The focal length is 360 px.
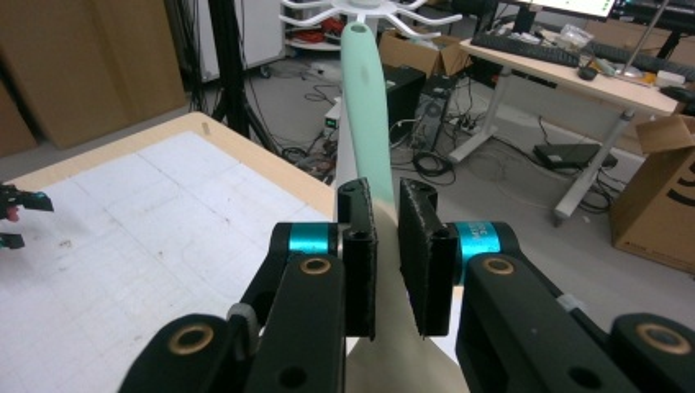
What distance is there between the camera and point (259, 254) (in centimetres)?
58.6

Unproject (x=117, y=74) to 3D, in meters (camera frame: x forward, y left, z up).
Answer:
(1.798, 1.168, 0.619)

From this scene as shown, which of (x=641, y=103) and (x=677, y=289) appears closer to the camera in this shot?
(x=641, y=103)

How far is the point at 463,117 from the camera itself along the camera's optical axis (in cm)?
230.4

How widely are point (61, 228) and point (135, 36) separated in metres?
1.573

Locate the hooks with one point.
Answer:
(361,13)

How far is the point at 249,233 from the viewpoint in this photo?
620 millimetres

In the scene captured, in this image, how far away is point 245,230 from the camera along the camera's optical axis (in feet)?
2.046

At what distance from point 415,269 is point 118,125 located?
7.416 feet

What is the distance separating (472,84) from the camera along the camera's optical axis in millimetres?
2814

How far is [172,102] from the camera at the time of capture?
6.935ft

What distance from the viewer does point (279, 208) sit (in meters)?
0.670

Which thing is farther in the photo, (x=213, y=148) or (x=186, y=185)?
(x=213, y=148)

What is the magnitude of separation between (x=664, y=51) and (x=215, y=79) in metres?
2.403

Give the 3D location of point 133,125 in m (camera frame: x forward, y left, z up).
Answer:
(1.982, 1.194, 0.397)

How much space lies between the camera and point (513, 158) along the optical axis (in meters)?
2.043

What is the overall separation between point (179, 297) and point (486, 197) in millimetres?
1556

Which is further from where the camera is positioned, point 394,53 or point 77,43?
point 394,53
